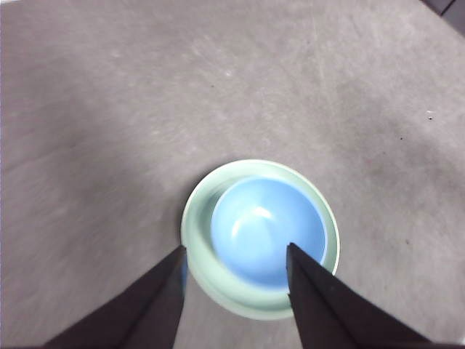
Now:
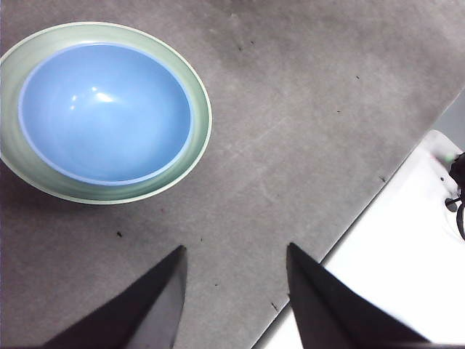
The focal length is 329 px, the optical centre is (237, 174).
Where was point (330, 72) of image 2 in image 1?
[376, 240]
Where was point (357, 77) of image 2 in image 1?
[407, 243]
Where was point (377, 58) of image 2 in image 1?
[429, 217]
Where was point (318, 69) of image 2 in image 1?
[364, 237]
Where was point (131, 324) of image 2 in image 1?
on the gripper
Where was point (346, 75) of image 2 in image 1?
[395, 242]
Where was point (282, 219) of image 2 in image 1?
out of view
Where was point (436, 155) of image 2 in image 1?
out of view
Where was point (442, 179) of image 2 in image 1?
out of view
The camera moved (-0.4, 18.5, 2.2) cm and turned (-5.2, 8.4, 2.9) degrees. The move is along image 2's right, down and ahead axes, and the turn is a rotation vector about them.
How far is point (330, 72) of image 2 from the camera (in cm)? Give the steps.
Match in image 1: (376, 240)
Lens distortion: small
Corrected for the turn = (376, 240) rotated by (5.2, -8.4, -2.9) degrees = (323, 201)
Parallax in y = 201 - 72 = 129 px
Pixels from centre = 201 - 174 = 27 px
Depth = (focal length * move down - pixels from centre * move ahead) / parallax = (329 * 18.5 - 27 * 2.2) / 129 = (6086.5 - 59.4) / 129 = 6027.1 / 129 = 46.7 cm
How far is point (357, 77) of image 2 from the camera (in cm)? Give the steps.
Match in image 1: (407, 243)
Lens distortion: small
Corrected for the turn = (407, 243) rotated by (5.2, -8.4, -2.9) degrees = (350, 202)
Parallax in y = 202 - 77 = 125 px
Pixels from centre = 202 - 174 = 28 px
Depth = (focal length * move down - pixels from centre * move ahead) / parallax = (329 * 18.5 - 28 * 2.2) / 125 = (6086.5 - 61.6) / 125 = 6024.9 / 125 = 48.2 cm
